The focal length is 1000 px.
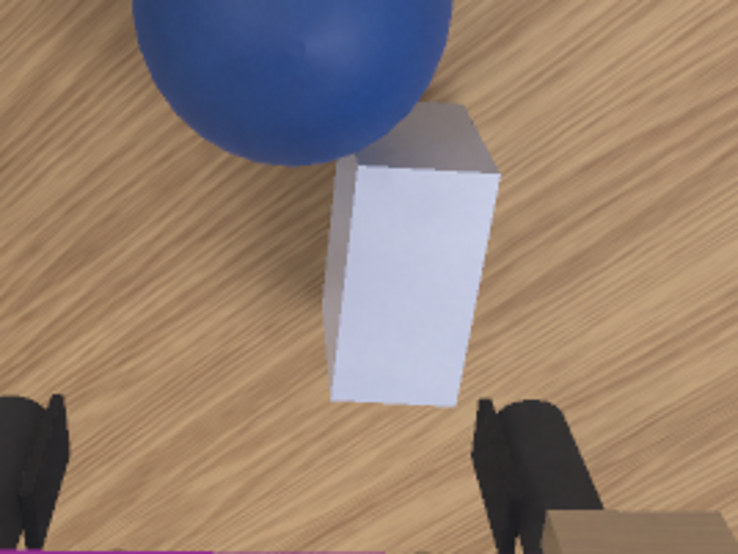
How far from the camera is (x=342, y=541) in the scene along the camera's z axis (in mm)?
328

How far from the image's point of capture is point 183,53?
7.48 inches

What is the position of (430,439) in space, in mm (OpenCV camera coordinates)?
(19, 51, 311)

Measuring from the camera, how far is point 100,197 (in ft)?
0.866

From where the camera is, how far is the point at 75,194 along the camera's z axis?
10.35 inches

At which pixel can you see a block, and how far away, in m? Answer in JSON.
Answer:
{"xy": [408, 260], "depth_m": 0.228}

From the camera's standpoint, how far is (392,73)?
0.194m

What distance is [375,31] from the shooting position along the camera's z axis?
0.187 m

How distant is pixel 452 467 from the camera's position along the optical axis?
31.7 centimetres

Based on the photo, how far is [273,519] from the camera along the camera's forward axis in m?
0.321

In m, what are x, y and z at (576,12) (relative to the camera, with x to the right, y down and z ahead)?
(0.050, -0.064, 0.254)
